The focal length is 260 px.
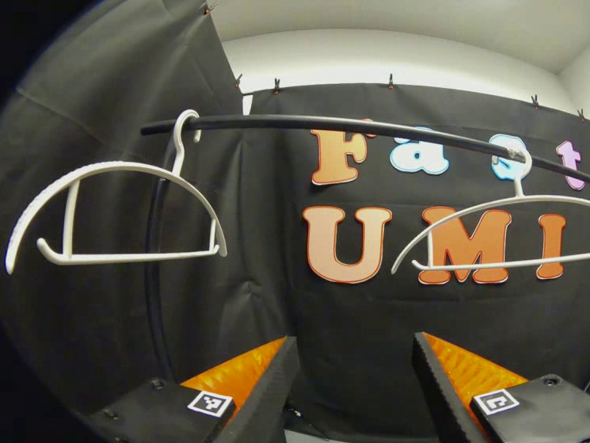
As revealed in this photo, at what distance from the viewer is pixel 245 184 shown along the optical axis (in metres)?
1.05

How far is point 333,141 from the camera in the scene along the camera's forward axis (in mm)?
996

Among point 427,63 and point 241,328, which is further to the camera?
point 427,63

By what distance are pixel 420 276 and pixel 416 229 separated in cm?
18.2

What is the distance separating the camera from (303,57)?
59.40 inches

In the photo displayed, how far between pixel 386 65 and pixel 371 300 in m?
1.61

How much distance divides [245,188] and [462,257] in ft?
2.90

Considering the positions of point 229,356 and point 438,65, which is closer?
point 229,356

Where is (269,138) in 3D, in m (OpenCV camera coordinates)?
(-0.129, -0.423, 1.095)

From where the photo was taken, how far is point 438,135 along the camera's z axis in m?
0.26

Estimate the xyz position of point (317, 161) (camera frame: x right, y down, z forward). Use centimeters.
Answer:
(8.6, -27.6, 99.4)

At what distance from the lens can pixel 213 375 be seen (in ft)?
0.32

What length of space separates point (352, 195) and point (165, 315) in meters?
0.75

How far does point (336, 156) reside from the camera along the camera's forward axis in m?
0.97

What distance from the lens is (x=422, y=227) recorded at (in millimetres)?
769

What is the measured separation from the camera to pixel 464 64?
988 millimetres

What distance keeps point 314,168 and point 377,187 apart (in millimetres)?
273

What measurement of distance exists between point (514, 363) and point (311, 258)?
3.235ft

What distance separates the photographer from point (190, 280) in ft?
2.25

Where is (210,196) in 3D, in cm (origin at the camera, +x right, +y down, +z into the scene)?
(-30.0, -9.8, 85.0)

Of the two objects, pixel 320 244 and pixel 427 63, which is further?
pixel 427 63
